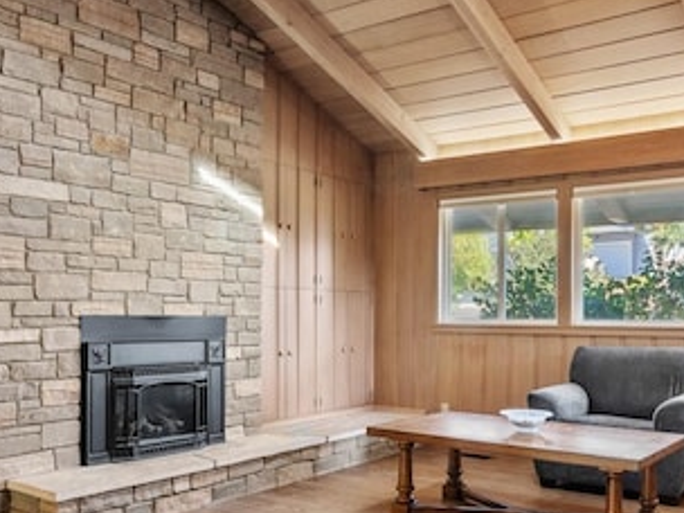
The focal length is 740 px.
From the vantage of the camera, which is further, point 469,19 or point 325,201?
point 325,201

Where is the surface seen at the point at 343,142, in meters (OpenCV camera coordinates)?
(0.02, -0.94, 6.38)

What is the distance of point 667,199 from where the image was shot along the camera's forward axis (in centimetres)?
512

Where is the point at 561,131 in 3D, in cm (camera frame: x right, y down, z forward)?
(159, -89, 534)

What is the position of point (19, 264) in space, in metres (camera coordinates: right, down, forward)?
(-1.62, 0.05, 3.84)

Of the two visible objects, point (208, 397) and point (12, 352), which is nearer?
point (12, 352)

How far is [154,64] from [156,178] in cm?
69

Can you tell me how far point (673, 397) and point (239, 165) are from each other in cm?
321

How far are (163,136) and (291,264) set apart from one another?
1.57 meters

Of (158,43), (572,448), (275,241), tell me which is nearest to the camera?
(572,448)

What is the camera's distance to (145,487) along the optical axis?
3.85 m

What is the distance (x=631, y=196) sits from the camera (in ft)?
17.3

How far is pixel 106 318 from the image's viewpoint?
4.21 metres

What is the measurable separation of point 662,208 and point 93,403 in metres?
3.94

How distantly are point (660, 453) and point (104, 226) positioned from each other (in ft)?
10.3

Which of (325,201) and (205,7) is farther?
(325,201)

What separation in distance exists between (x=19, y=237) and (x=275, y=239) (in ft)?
7.07

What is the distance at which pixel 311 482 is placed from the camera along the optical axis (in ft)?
15.4

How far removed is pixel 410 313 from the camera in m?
6.37

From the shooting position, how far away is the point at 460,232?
20.5 ft

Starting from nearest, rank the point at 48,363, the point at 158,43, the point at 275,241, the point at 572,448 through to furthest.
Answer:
the point at 572,448
the point at 48,363
the point at 158,43
the point at 275,241

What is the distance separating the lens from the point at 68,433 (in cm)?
401

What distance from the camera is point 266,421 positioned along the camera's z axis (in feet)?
18.1
